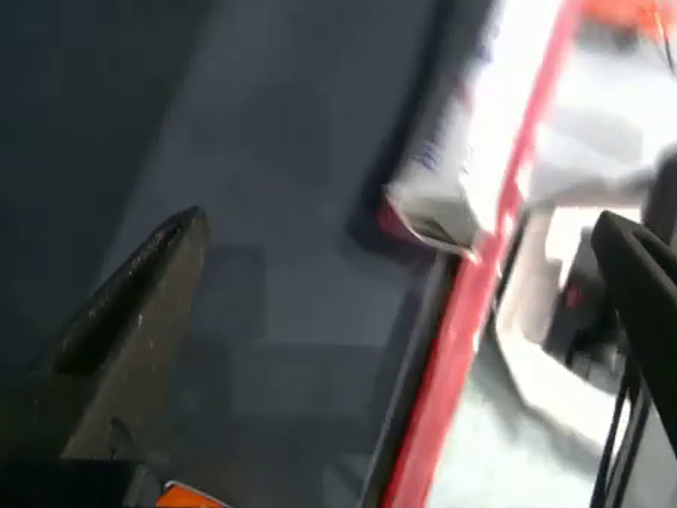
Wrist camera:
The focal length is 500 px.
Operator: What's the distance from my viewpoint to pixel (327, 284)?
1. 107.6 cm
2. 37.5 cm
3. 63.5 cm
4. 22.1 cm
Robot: 4
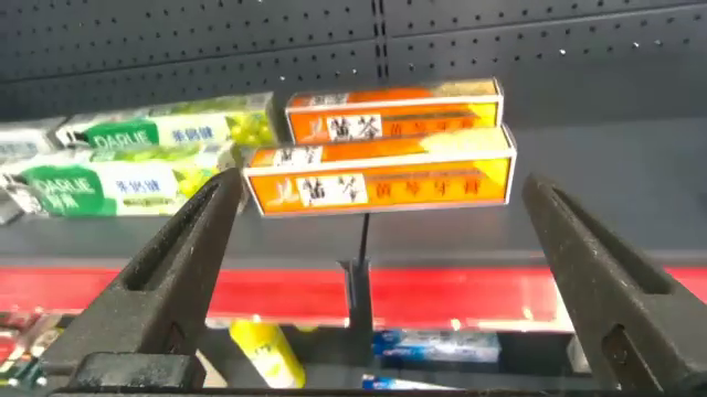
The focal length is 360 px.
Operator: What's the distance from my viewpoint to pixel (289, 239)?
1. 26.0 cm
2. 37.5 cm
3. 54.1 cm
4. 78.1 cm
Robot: 1
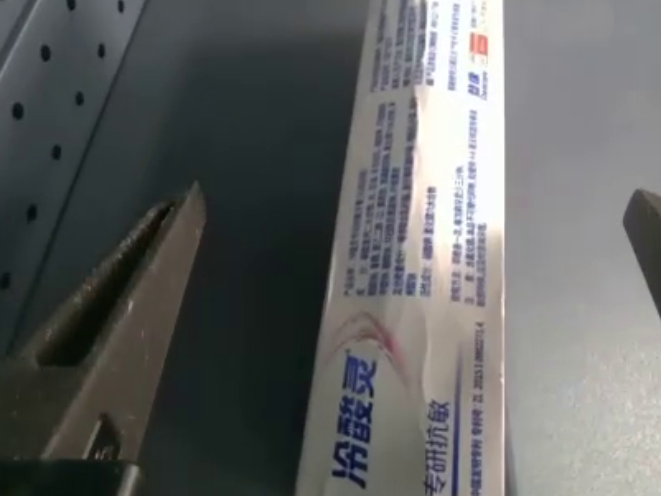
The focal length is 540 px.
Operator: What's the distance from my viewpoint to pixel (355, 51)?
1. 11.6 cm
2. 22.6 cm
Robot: 2
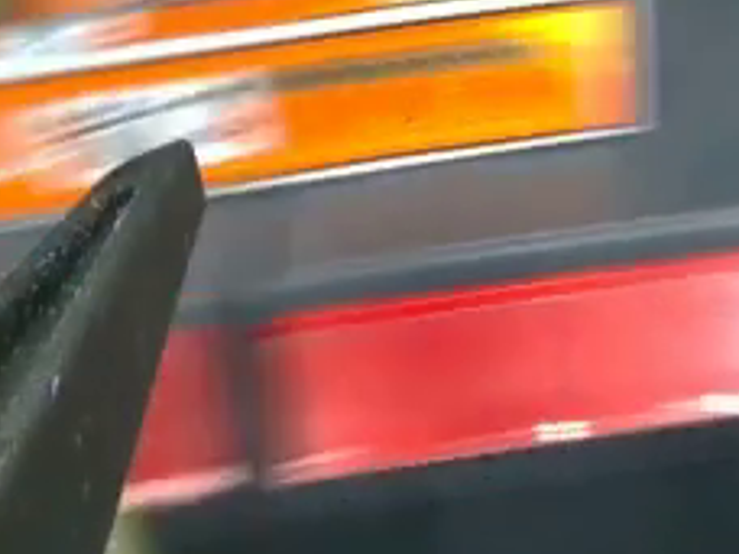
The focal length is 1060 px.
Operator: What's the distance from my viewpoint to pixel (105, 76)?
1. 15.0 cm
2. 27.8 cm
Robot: 2
